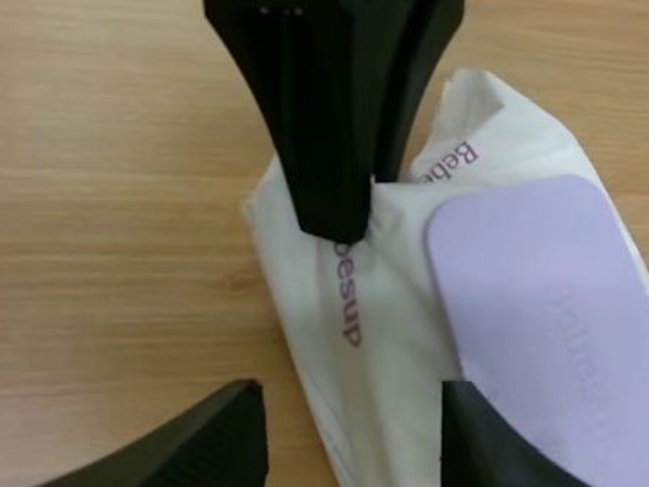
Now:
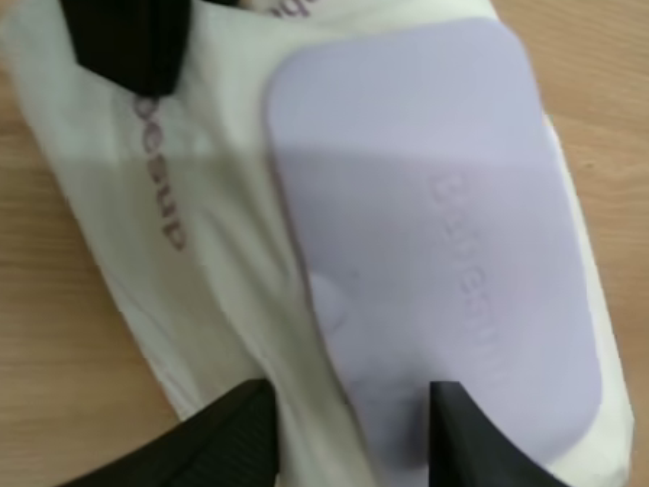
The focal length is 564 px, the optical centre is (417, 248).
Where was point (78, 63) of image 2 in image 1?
[300, 228]
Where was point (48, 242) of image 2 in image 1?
[269, 362]
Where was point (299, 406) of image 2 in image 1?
hidden
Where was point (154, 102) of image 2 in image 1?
[348, 245]
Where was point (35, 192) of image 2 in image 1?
[257, 326]
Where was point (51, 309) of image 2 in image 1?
[276, 411]
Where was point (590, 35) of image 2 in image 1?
out of view
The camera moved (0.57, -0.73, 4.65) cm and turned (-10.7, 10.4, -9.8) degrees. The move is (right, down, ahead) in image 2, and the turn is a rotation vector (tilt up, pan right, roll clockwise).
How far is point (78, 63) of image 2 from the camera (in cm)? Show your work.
Match in image 1: (300, 228)
Lens distortion: small
Corrected for the turn = (300, 228) rotated by (10.7, -10.4, 9.8) degrees = (198, 86)
Shift in x = 198 - 78 = 120 px
Pixels from centre = 198 - 417 = -219 px
Depth = (focal length × move right - pixels from centre × move ahead) / shift = (564 × 0.57 - (-219) × 4.65) / 120 = (321.48 - (-1018.35)) / 120 = 1339.83 / 120 = 11.2 cm
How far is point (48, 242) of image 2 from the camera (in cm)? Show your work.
Match in image 1: (269, 362)
Lens distortion: small
Corrected for the turn = (269, 362) rotated by (10.7, -10.4, 9.8) degrees = (147, 222)
Shift in x = 147 - 48 = 99 px
Pixels from centre = 147 - 417 = -270 px
Depth = (focal length × move right - pixels from centre × move ahead) / shift = (564 × 0.57 - (-270) × 4.65) / 99 = (321.48 - (-1255.5)) / 99 = 1576.98 / 99 = 15.9 cm
